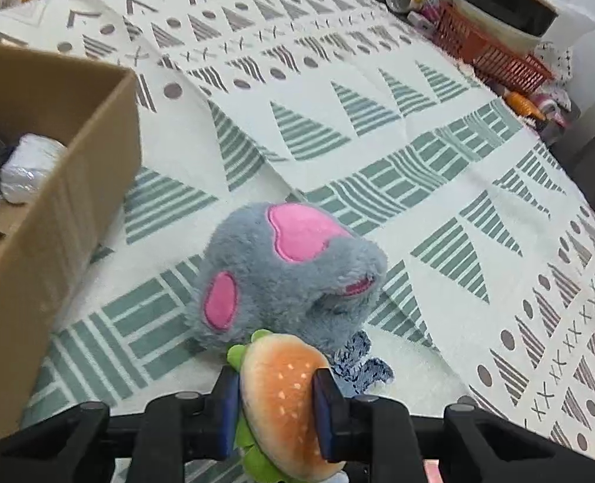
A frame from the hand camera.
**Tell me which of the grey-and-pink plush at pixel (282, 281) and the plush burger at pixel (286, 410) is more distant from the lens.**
The grey-and-pink plush.

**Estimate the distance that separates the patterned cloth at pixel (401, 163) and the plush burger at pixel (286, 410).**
About 31.0 cm.

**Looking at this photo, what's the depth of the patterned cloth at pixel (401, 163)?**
About 39.4 cm.

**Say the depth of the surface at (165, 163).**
About 31.0 cm.

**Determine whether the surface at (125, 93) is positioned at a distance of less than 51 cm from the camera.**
Yep.

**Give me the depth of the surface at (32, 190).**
About 24.0 cm.

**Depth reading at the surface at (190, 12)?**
About 43.9 cm.

